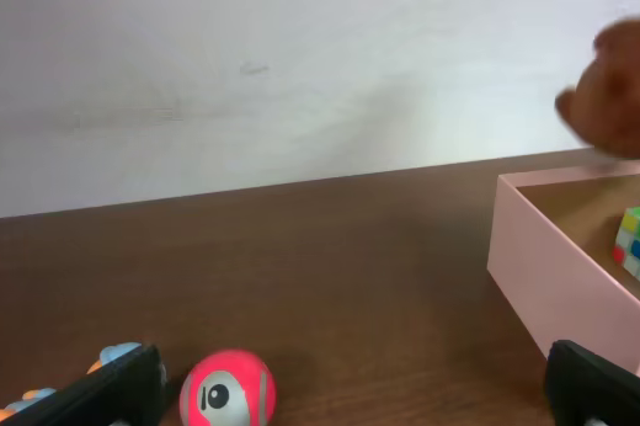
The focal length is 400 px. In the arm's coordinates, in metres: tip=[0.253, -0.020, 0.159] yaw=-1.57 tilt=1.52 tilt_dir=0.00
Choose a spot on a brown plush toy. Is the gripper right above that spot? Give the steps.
Brown plush toy: at (619, 111)
Spot straight below the gripper: below the picture
Error right in the picture ≈ 0.185 m
Error up in the picture ≈ 0.220 m
Picture right, in the arm's axes = (cos(yaw), sin(yaw)) = (cos(-1.57), sin(-1.57)) = (0.001, -1.000)
Picture up, in the arm's axes = (-sin(yaw), cos(yaw)) = (1.000, 0.001)
Move = error right × picture right + error up × picture up = 0.185 × (0.001, -1.000) + 0.220 × (1.000, 0.001) = (0.220, -0.185) m
Target = tip + move = (0.253, -0.020) + (0.220, -0.185) = (0.473, -0.205) m
Length of the move = √(0.220² + (-0.185)²) = 0.287 m
Lined up (within 0.02 m)? 0.287 ≥ 0.02, so no
